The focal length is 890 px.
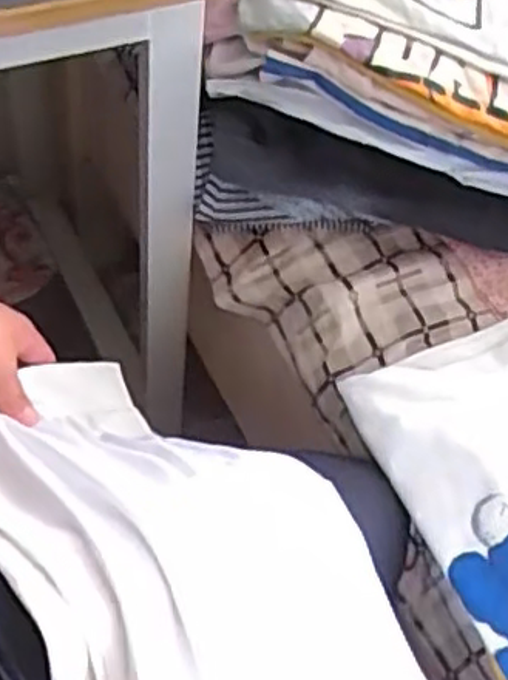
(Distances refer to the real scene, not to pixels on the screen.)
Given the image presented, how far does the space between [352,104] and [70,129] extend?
44.5 centimetres

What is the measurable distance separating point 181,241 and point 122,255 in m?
0.35

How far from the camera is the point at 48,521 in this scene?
48.9 cm

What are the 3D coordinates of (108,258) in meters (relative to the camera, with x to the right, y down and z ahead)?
(-0.191, -0.108, 1.175)

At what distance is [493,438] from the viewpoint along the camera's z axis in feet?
1.95

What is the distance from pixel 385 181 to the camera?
635mm

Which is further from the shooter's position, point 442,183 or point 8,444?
point 442,183

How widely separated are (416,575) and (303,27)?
37.7 centimetres

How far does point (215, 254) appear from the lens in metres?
0.72

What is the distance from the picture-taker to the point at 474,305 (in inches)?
26.20

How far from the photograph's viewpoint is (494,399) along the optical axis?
2.002 feet

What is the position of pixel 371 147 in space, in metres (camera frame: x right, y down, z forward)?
(0.084, -0.137, 0.626)

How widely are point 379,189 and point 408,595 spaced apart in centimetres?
28.0

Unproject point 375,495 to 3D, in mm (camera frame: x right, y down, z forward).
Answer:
(81, 102, 611)

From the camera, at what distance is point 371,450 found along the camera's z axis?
60.5cm

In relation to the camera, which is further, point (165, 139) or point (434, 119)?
point (165, 139)

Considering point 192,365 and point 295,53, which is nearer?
point 295,53

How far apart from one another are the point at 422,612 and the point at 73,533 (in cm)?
26.6

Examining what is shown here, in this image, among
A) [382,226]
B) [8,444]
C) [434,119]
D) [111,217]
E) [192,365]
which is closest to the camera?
[8,444]

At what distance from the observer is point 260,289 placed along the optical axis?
2.247 feet

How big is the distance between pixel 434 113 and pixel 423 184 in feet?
0.17

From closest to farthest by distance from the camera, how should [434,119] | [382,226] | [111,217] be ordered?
[434,119]
[382,226]
[111,217]

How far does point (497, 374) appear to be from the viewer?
62.1 centimetres
